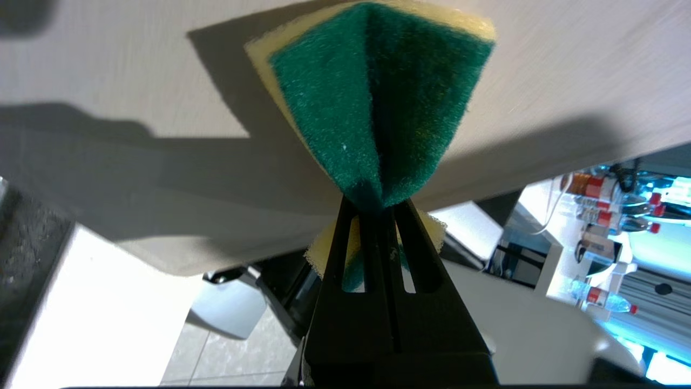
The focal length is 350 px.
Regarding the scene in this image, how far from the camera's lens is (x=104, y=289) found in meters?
0.246

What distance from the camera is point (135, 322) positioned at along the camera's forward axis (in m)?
0.266

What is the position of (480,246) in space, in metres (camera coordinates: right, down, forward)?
(0.174, 0.061, 0.446)

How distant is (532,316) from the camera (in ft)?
0.712

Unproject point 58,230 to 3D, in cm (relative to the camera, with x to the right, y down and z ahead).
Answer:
(-18.9, 2.1, 22.9)

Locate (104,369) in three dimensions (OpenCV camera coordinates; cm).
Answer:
(-18.0, 12.8, 26.1)

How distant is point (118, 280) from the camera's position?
250 mm

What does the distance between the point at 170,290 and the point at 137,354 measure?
56 millimetres

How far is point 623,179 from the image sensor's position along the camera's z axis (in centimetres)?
88.2

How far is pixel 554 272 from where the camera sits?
111.2cm

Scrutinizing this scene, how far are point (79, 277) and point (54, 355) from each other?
57 millimetres

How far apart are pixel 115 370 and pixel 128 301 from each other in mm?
59

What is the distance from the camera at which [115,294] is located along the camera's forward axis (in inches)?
9.87

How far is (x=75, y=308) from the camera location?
23.7cm

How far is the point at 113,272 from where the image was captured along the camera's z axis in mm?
246

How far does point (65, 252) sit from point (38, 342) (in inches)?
2.47
